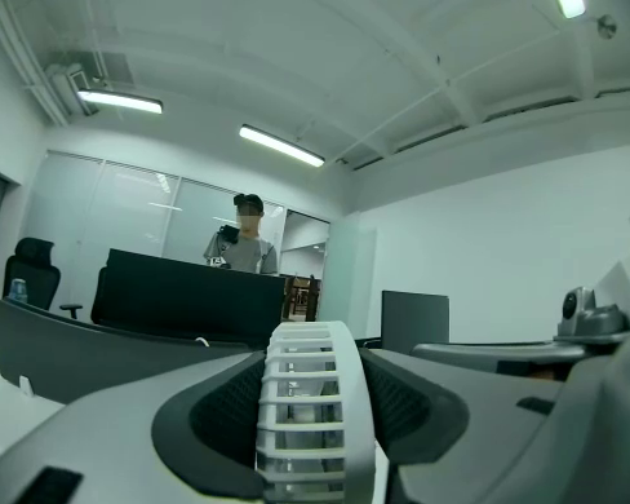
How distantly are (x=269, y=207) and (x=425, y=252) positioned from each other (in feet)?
7.460

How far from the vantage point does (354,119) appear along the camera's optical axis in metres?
2.568

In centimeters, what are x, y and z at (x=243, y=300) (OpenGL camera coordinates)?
(-24.6, -16.7, -63.3)

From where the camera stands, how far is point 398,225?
2588 millimetres

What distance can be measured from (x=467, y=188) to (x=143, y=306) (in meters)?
2.786

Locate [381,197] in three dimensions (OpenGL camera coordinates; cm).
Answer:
(108.3, 89.5, -304.1)

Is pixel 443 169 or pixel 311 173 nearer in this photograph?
pixel 443 169

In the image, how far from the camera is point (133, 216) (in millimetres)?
1938

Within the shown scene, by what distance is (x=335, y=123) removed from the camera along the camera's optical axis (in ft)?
7.997

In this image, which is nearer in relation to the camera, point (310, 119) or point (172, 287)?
point (172, 287)

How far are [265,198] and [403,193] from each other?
6.807 ft

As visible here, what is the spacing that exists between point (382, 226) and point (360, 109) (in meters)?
1.728

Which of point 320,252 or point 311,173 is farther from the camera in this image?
point 320,252

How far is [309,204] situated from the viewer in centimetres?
331.9

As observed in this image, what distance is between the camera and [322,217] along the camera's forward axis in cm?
343.2

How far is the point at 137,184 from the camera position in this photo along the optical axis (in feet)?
6.448

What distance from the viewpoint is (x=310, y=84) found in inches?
81.65

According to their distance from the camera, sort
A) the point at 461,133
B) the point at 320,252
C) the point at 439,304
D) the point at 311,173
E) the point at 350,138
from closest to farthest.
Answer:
the point at 439,304 → the point at 461,133 → the point at 350,138 → the point at 311,173 → the point at 320,252

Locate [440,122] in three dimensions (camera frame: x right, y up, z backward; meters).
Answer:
(1.793, 1.846, -2.216)

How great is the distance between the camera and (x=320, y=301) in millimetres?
3205

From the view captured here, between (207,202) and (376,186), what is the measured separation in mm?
2680

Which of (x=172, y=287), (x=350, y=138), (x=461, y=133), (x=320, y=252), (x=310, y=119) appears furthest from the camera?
(x=320, y=252)

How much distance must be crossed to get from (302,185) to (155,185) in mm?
2267
